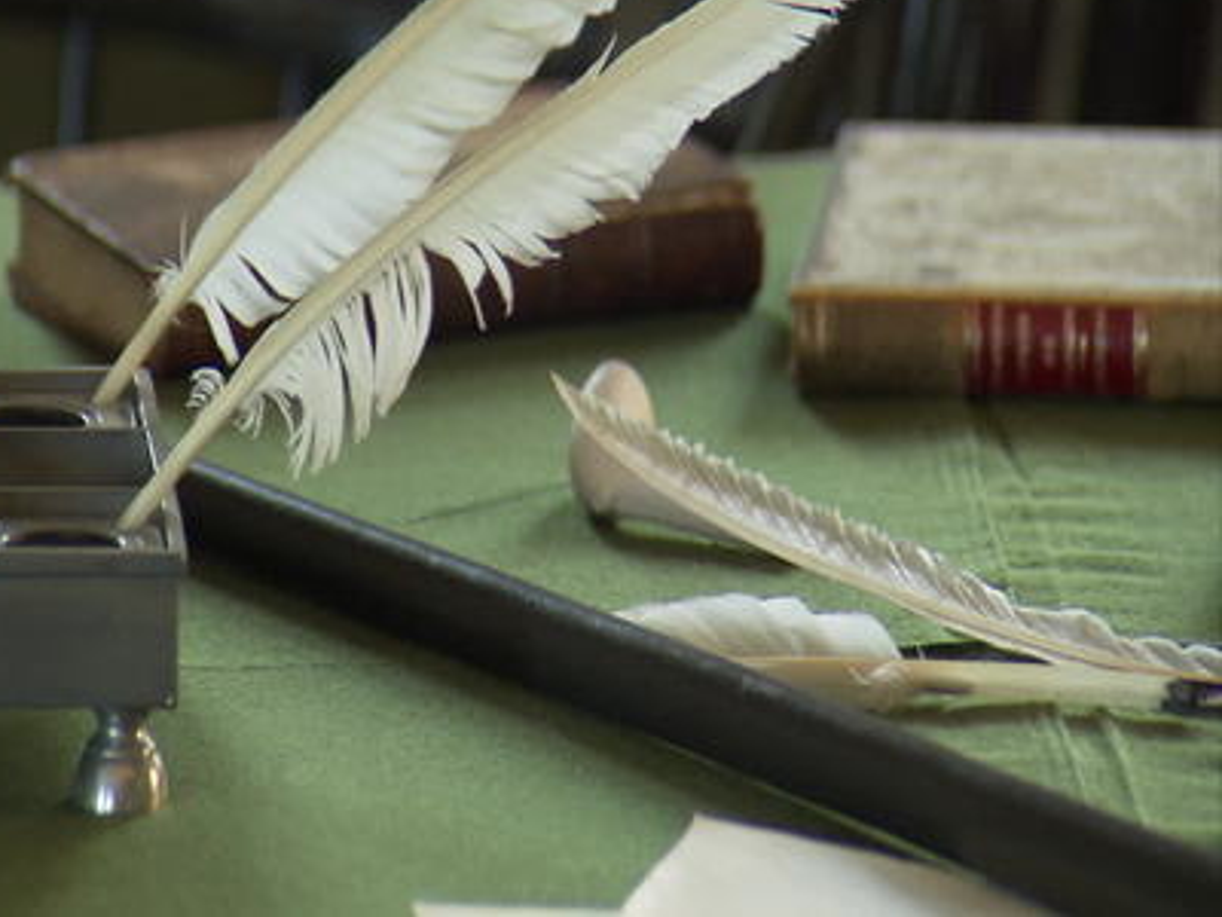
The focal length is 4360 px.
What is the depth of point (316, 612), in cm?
110.8
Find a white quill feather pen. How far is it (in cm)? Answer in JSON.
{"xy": [536, 187], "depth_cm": 104.4}
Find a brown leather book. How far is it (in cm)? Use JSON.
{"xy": [187, 172], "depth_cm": 135.7}
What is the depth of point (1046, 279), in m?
1.30
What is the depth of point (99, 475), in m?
1.03
